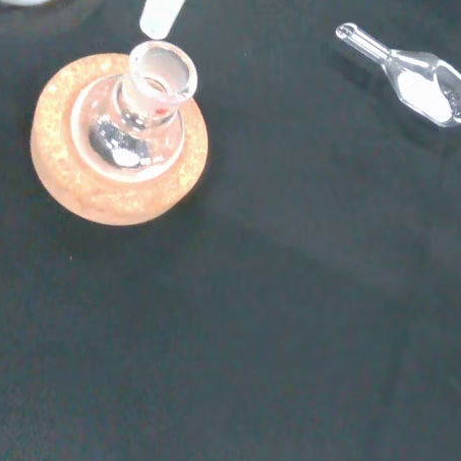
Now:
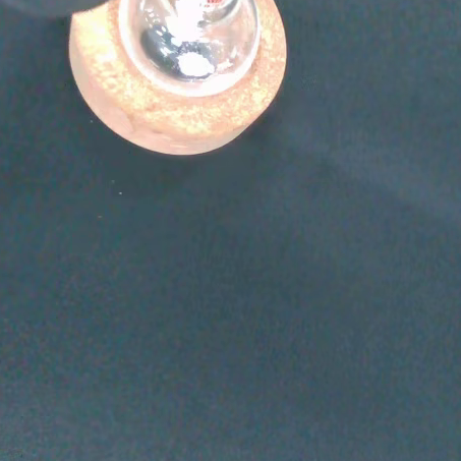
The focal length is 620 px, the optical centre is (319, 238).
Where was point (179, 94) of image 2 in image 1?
[119, 181]
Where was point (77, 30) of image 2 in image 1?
[37, 133]
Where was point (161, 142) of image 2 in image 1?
[104, 218]
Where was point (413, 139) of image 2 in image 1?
[319, 207]
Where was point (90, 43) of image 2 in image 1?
[47, 144]
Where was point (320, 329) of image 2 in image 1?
[239, 365]
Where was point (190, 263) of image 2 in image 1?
[129, 313]
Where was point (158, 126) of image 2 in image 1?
[101, 206]
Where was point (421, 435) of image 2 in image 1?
[326, 452]
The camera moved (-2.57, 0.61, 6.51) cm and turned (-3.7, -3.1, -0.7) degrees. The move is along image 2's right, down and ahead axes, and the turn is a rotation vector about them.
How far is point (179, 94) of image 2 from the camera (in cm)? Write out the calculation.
In image 1: (119, 181)
Lens distortion: small
With the camera's turn undone = (119, 181) rotated by (3.7, 3.1, 0.7) degrees = (155, 139)
Disparity in y = 139 − 94 = 45 px
Pixels from centre = 139 − 238 = -99 px
Depth = (focal length × move down − pixels from centre × move ahead) / disparity = (620 × 0.61 − (-99) × 6.51) / 45 = (378.2 − (-644.49)) / 45 = 1022.69 / 45 = 22.7 cm
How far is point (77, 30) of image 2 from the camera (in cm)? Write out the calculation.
In image 1: (37, 133)
Lens distortion: small
With the camera's turn undone = (37, 133) rotated by (3.7, 3.1, 0.7) degrees = (75, 91)
Disparity in y = 91 − 30 = 61 px
Pixels from centre = 91 − 238 = -147 px
Depth = (focal length × move down − pixels from centre × move ahead) / disparity = (620 × 0.61 − (-147) × 6.51) / 61 = (378.2 − (-956.97)) / 61 = 1335.17 / 61 = 21.9 cm
